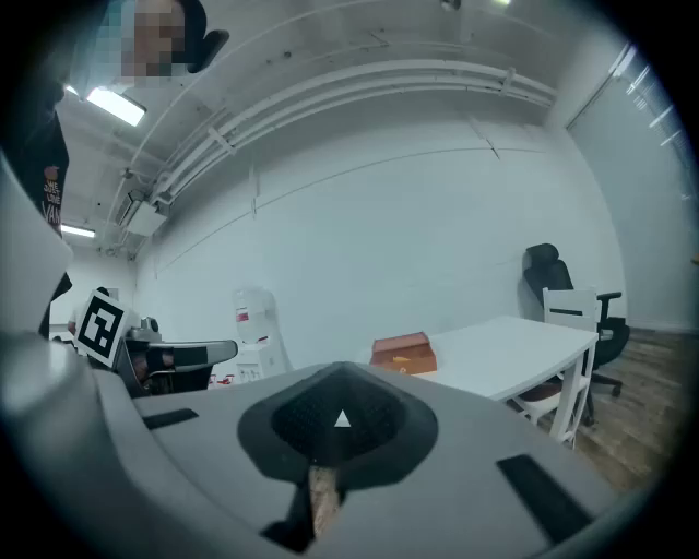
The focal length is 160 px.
Would you say the spot at pixel (x=370, y=219) sits under 8 ft away from the camera? (Y/N)
=> Y
Camera distance of the spot at pixel (x=286, y=202)?
=> roughly 4.7 ft
i need the depth for the spot at pixel (x=241, y=141)
=> roughly 3.9 ft
camera to the spot at pixel (x=470, y=380) longer than camera to the spot at pixel (x=281, y=326)? (Y/N)
=> N
Depth reading at the spot at pixel (x=401, y=204)?
=> roughly 4.0 ft
